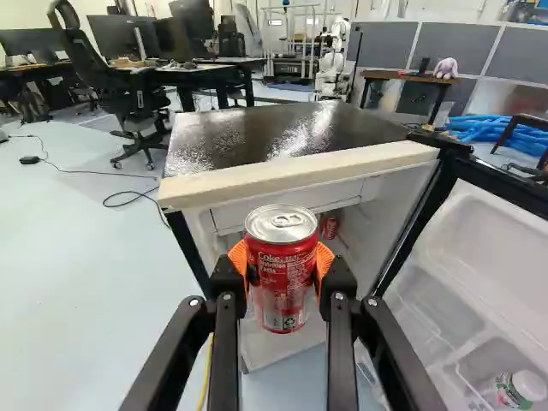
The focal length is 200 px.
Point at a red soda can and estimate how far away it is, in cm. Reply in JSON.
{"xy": [280, 279], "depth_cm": 15.3}
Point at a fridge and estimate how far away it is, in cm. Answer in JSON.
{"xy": [300, 175], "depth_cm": 27.7}
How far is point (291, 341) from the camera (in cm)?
76.9
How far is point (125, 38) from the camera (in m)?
1.901
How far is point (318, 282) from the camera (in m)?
0.150
